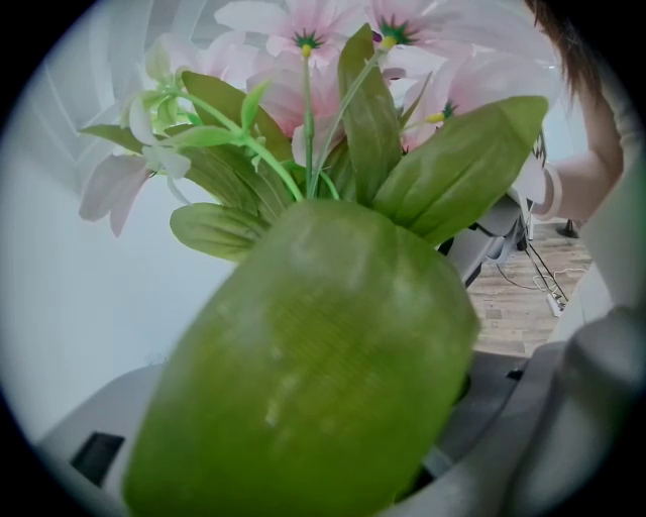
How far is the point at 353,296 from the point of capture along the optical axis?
0.075 m

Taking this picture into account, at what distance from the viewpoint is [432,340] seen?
6.3cm

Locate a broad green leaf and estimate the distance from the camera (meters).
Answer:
(312,374), 0.056 meters

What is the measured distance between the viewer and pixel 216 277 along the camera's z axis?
1.560ft

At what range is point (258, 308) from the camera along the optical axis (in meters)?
0.070

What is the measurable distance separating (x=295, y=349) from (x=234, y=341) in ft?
0.099

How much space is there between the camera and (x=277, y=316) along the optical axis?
0.068 metres

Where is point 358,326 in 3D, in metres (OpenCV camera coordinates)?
(0.016, 0.032, 0.067)

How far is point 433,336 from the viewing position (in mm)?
65

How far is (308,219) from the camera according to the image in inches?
3.73

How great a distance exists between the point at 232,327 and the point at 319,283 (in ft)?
0.164

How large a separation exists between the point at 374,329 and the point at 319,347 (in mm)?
27

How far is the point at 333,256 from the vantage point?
0.276ft

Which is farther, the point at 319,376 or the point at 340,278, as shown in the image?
the point at 340,278

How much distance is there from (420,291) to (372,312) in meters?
0.032

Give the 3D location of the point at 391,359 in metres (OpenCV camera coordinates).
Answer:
(0.031, 0.046, 0.060)
